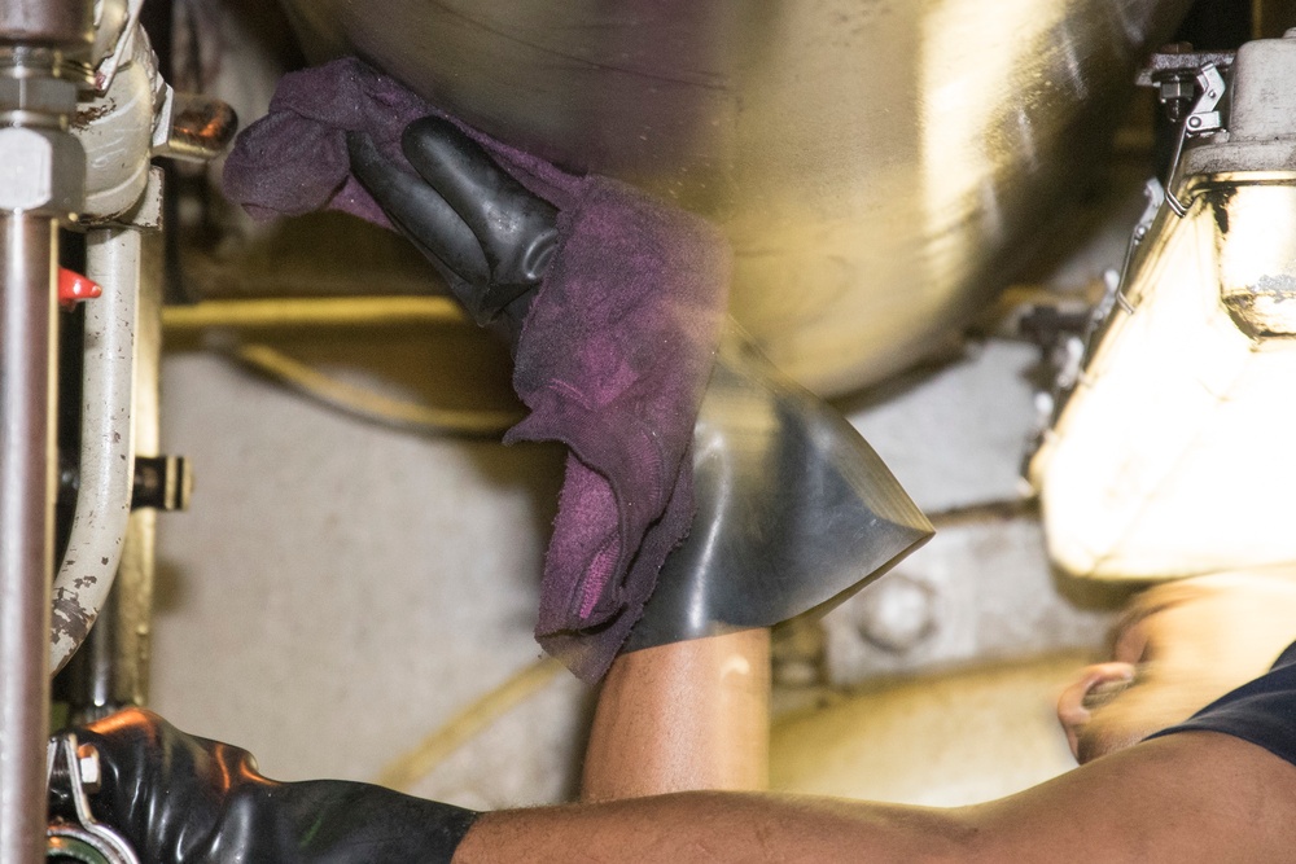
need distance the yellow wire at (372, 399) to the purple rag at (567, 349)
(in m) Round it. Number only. 0.66
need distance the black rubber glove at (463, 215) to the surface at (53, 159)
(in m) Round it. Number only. 0.29
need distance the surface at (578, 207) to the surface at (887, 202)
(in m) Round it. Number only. 0.17
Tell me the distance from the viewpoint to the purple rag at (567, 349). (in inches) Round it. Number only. 42
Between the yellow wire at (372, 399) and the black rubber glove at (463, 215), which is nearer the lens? black rubber glove
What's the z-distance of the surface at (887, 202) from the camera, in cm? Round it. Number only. 108
